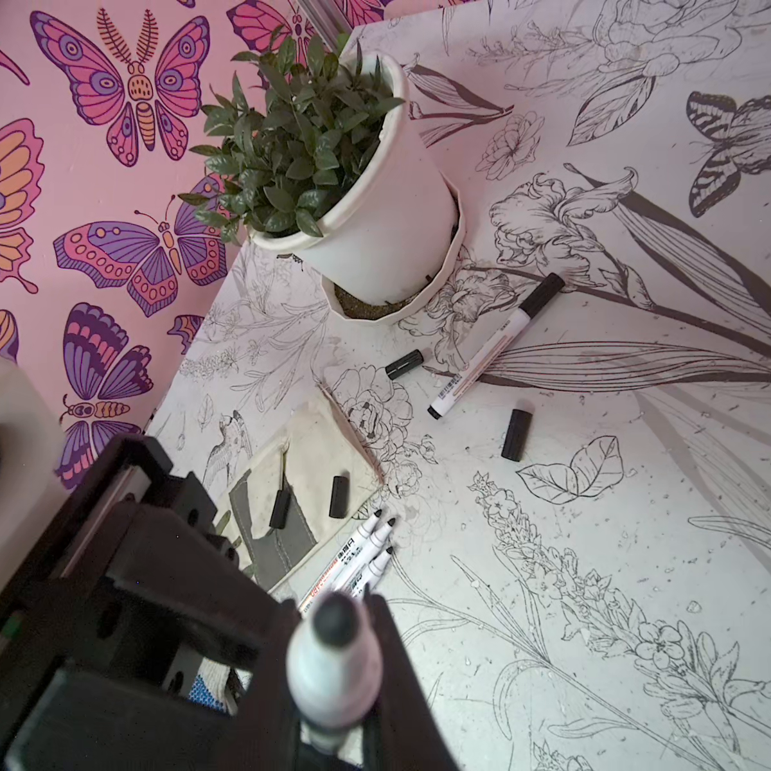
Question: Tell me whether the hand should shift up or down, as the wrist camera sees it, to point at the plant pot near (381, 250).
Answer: Up.

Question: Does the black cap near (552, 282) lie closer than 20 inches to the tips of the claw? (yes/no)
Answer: Yes.

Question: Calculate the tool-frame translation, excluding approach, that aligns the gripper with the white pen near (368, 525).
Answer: Right: 1.4 inches, down: 7.2 inches.

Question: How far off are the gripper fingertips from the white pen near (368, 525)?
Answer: About 11.1 inches.

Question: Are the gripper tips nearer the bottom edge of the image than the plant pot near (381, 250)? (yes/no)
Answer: Yes.

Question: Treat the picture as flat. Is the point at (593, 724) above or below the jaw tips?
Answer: Below.

